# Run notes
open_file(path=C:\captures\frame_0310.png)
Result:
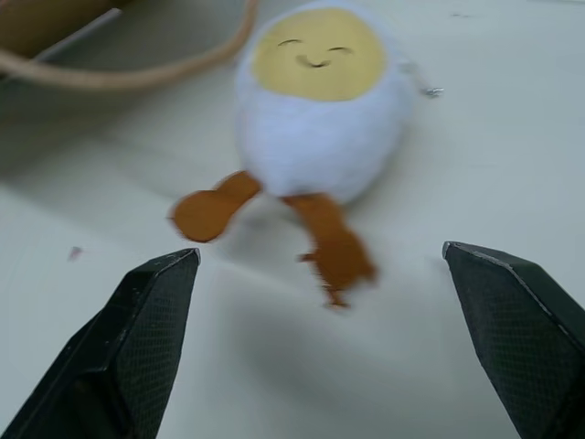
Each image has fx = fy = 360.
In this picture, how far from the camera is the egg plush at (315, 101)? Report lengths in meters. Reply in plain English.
From the viewpoint of this photo, the egg plush at (315, 101) is 0.121 m away.
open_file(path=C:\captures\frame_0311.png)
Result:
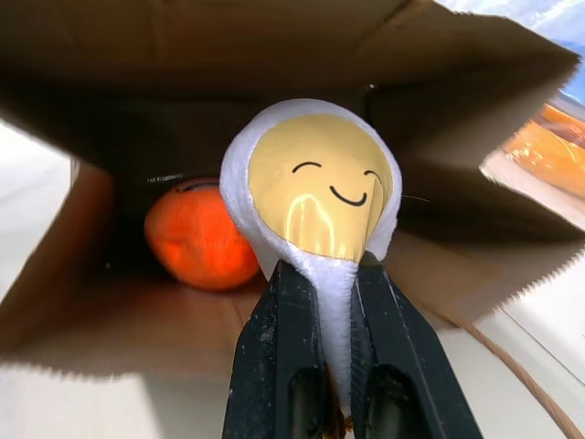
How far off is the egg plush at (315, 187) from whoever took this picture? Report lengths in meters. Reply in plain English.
The image puts the egg plush at (315, 187) at a depth of 0.087 m.
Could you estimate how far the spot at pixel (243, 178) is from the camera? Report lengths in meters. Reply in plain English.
The spot at pixel (243, 178) has a depth from the camera of 0.095 m.
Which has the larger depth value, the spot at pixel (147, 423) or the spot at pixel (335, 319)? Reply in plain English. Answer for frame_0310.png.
Between the spot at pixel (147, 423) and the spot at pixel (335, 319), the one lying at greater depth is the spot at pixel (335, 319).
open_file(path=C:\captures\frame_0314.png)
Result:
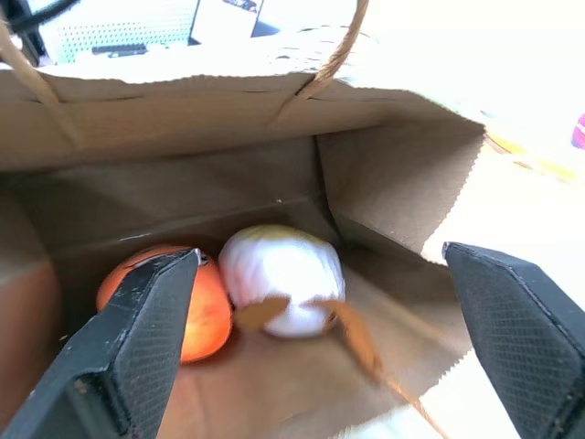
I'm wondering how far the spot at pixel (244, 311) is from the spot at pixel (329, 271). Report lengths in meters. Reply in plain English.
Measured in 3D, the distance from the spot at pixel (329, 271) to the spot at pixel (244, 311) is 0.052 m.
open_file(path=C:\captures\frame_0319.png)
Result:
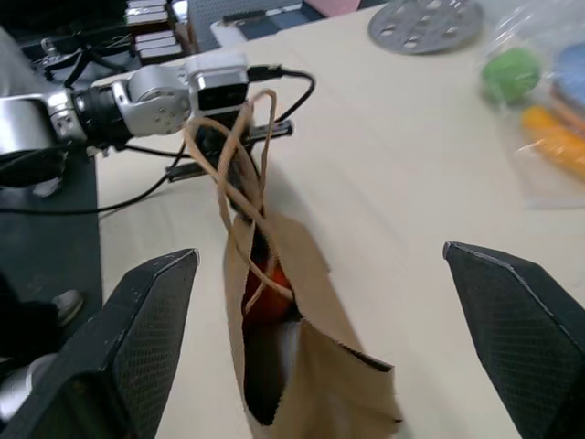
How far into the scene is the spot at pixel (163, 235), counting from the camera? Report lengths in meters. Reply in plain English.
The spot at pixel (163, 235) has a depth from the camera of 0.416 m.
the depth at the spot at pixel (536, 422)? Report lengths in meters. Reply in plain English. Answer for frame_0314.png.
The z-distance from the camera to the spot at pixel (536, 422) is 0.067 m.
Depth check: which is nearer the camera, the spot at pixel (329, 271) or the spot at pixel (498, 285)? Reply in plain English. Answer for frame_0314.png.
Comparing how far the spot at pixel (329, 271) and the spot at pixel (498, 285) are from the camera, the nearer is the spot at pixel (498, 285).
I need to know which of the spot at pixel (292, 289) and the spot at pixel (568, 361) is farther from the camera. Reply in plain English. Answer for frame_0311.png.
Comparing the spot at pixel (292, 289) with the spot at pixel (568, 361), the object at greater depth is the spot at pixel (568, 361).
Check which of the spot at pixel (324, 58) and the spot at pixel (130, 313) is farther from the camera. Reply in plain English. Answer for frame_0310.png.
Of the spot at pixel (324, 58) and the spot at pixel (130, 313), the one with the larger depth is the spot at pixel (324, 58).
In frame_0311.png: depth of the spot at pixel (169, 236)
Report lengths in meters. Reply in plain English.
Seen from the camera, the spot at pixel (169, 236) lies at a depth of 0.160 m.
